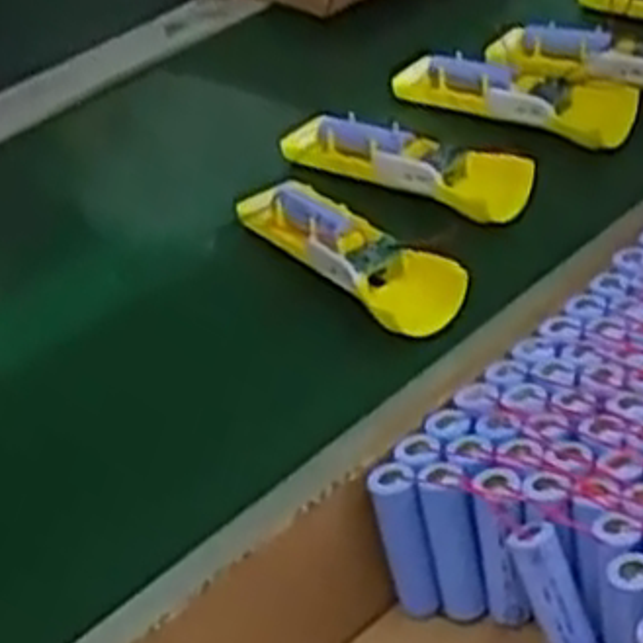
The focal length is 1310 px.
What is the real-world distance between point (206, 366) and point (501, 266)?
0.20 meters

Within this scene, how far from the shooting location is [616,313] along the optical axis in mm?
547

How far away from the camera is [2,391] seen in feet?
2.52

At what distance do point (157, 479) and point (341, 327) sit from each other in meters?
0.15

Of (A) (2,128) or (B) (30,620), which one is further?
(A) (2,128)

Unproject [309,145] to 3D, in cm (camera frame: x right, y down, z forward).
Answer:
(-0.7, -10.5, 79.6)

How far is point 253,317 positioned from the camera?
2.371 ft

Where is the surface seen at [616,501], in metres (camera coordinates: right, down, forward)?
(0.107, 0.065, 0.466)

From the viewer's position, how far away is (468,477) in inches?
18.91

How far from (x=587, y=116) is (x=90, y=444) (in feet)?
1.16

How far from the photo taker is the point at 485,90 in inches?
31.89

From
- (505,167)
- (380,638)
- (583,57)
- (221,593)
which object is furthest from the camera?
(583,57)

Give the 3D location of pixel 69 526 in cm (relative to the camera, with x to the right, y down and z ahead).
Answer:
(-14.5, 11.9, 75.5)

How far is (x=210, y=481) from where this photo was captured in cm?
72.9

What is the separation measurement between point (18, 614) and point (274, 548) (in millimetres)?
328

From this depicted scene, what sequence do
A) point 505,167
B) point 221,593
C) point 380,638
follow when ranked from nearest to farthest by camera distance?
point 221,593 → point 380,638 → point 505,167

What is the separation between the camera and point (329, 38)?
0.94 metres

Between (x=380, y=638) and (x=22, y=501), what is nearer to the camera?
(x=380, y=638)

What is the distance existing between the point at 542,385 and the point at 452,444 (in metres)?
0.05

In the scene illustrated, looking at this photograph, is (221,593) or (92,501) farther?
(92,501)

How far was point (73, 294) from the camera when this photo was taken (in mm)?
771

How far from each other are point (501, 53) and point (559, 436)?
389 mm

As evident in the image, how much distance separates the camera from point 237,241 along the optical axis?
2.457ft
